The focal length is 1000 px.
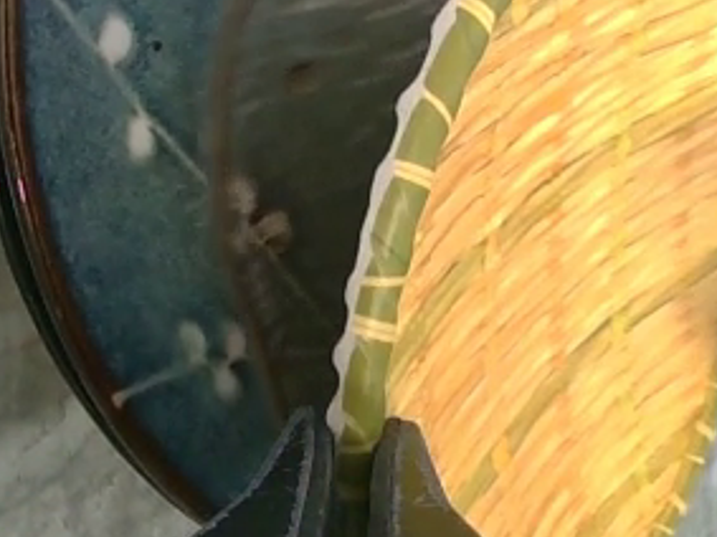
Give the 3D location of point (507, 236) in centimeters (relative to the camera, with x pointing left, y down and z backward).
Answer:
(-2.7, -0.6, -18.1)

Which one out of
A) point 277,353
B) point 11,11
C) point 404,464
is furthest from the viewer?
point 277,353

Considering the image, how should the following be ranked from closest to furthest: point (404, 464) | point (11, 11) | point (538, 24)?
point (404, 464), point (11, 11), point (538, 24)

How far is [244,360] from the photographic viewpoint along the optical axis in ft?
0.608

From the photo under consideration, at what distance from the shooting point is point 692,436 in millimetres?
236

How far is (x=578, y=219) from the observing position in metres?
0.199

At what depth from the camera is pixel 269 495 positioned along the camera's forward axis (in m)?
0.107

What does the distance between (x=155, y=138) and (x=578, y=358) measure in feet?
0.319

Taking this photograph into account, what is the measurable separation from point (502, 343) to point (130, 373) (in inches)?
2.68

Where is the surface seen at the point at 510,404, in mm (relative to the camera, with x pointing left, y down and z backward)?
(-30, 26, -190)

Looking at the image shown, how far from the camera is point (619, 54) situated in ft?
0.638

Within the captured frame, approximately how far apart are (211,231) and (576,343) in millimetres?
79

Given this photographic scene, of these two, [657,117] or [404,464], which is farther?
[657,117]

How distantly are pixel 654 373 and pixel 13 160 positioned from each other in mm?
147

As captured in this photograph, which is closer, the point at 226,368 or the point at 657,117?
the point at 226,368

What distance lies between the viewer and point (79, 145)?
0.513 ft

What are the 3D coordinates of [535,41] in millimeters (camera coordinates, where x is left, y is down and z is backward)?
(-31, -39, -173)

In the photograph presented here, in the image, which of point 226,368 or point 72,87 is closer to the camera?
point 72,87

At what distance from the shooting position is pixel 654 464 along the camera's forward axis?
22.7cm

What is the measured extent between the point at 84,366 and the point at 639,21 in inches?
4.83

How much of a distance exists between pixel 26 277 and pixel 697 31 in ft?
0.470

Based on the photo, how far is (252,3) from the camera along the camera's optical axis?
0.181m

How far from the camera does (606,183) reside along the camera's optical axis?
20.4cm
